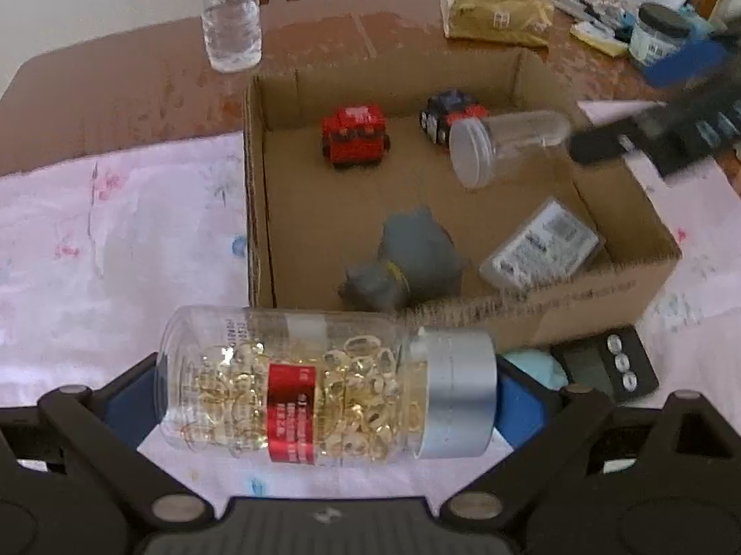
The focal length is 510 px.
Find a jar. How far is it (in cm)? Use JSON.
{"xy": [289, 385], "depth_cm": 12.1}
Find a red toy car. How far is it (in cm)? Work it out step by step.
Location: (353, 137)
Opposite edges: (321, 140), (385, 132)
Size in pixels = sqrt((385 - 321)**2 + (140 - 132)**2) = 64 px
Physical size ~ 5.0 cm
Distance from the camera = focal length * physical size / size in pixels = 510 * 5.0 / 64 = 39.8 cm
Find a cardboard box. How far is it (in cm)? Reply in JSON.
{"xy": [316, 217], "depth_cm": 36.3}
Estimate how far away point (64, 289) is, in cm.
34.1
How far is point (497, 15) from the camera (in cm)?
52.0
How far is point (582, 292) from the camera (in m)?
0.245
